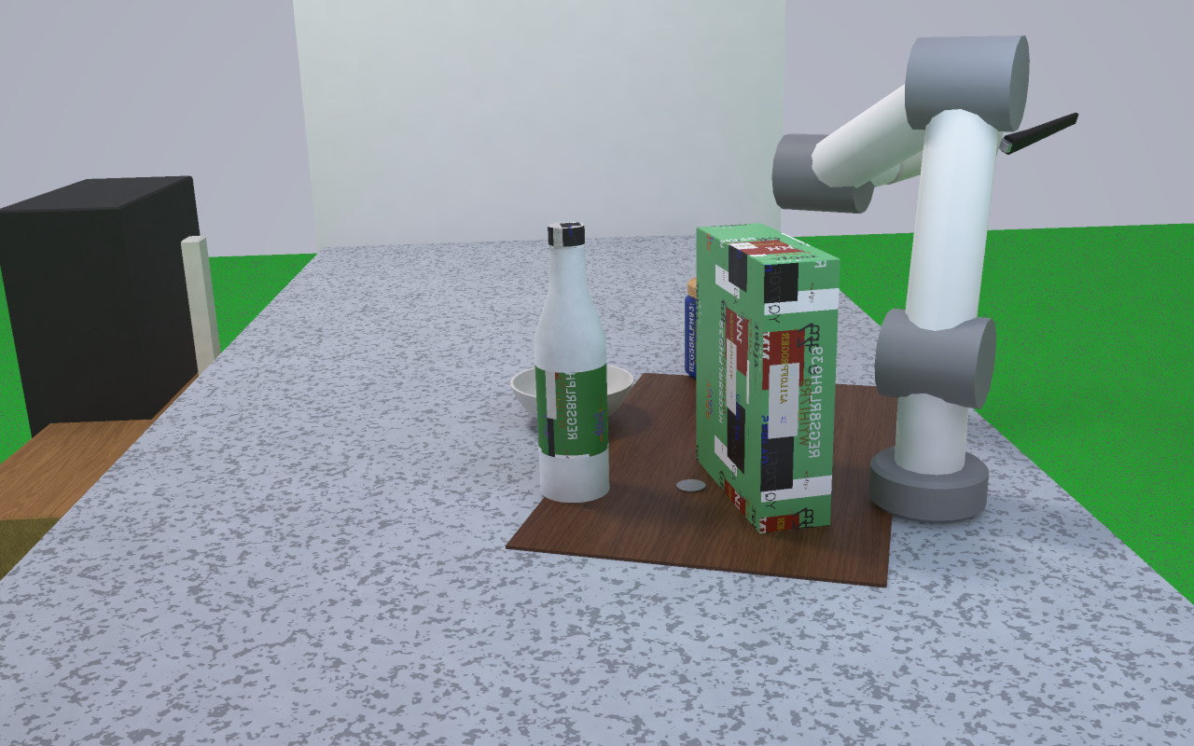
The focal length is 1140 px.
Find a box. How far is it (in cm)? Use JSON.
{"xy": [767, 372], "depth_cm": 85.4}
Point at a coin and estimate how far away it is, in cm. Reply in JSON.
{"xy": [690, 486], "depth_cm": 98.3}
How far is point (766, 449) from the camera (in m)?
0.87
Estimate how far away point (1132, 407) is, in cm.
308.1
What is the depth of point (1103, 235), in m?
5.42
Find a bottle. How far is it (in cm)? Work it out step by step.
Location: (571, 377)
Endpoints: (566, 222), (574, 501)
Span in pixels = √((574 − 566)² + (501 − 222)²) = 279 px
Actual span ≈ 23.5 cm
Distance from the camera = focal length × actual span ÷ span in pixels = 1140 × 23.5 ÷ 279 = 96.0 cm
